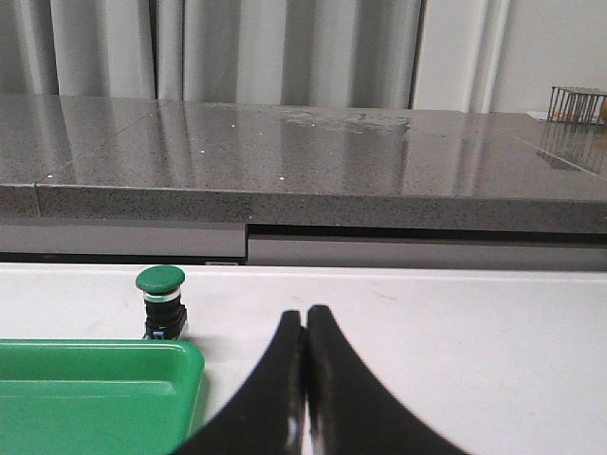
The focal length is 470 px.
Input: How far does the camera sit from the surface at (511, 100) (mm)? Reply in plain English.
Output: In camera coordinates, the surface at (511, 100) has a depth of 1110 millimeters.
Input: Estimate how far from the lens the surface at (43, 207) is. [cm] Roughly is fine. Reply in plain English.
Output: Relative to the camera, the surface at (43, 207) sits at a depth of 52 centimeters.
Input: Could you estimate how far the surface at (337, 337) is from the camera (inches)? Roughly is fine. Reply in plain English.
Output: The distance between the lens and the surface at (337, 337) is 4 inches.
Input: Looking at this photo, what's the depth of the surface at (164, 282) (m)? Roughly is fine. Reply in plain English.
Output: The z-distance from the camera to the surface at (164, 282) is 0.38 meters.
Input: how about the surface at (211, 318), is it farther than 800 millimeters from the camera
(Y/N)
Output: N
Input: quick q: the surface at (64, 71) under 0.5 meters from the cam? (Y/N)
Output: N
